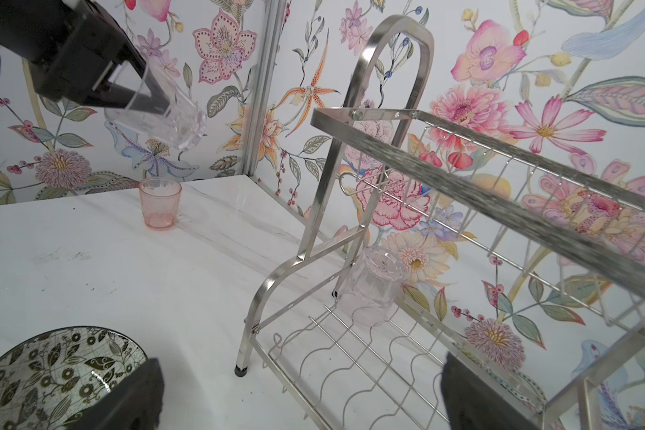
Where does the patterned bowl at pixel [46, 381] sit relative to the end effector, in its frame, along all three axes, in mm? left 224, down 154, forward 104
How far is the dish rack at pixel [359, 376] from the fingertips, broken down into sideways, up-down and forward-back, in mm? right 92, down 302, forward 209
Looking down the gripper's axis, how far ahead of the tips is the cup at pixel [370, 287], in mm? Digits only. 262
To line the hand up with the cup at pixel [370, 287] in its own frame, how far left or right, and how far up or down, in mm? right 108, down 192
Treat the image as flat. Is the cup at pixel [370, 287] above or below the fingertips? above
